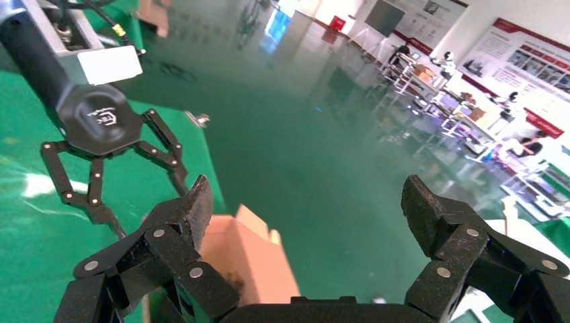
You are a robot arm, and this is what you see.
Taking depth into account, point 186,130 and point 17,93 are 0.361 metres apart.
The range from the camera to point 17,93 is 0.627 metres.
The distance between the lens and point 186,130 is 0.820 metres.
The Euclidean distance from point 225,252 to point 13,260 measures 0.331 metres.
